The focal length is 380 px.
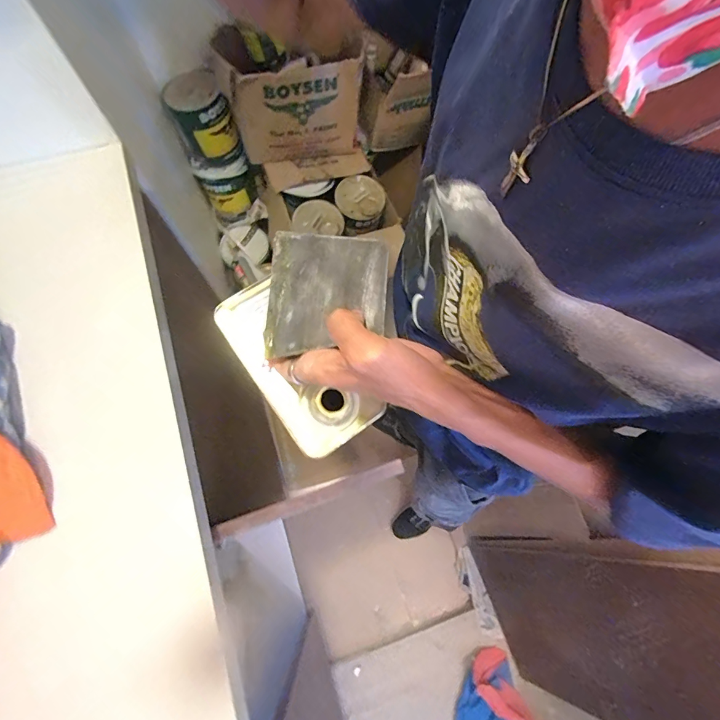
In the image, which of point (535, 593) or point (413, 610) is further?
point (413, 610)

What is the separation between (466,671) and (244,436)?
40.05 inches

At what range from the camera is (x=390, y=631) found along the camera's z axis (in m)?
1.198

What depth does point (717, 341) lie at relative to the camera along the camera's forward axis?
0.506 feet

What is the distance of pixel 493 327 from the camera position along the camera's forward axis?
25.5 cm

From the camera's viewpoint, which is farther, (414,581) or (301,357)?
(414,581)

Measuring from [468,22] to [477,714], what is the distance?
156.4cm

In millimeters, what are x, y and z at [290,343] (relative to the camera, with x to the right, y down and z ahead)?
(-53, -13, 296)

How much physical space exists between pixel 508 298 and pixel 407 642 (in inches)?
52.21

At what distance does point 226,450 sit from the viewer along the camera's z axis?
4.344 ft

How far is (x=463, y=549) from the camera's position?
1267 mm

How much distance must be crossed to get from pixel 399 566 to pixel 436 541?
0.146 metres

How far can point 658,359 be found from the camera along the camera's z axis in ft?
0.575

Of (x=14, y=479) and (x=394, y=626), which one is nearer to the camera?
(x=14, y=479)

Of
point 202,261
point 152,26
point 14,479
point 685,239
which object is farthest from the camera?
point 202,261

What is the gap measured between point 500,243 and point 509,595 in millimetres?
1313

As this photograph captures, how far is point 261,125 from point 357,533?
129.7 cm

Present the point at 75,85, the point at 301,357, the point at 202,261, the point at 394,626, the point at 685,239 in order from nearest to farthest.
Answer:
the point at 685,239 < the point at 301,357 < the point at 75,85 < the point at 394,626 < the point at 202,261

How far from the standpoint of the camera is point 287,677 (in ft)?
3.303

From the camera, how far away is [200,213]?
1.326 meters

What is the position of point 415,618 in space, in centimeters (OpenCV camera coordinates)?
(17.5, 82.0, 121.6)

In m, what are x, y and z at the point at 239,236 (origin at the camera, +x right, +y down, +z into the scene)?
(-0.430, -0.443, 1.369)

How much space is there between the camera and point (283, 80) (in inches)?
41.21
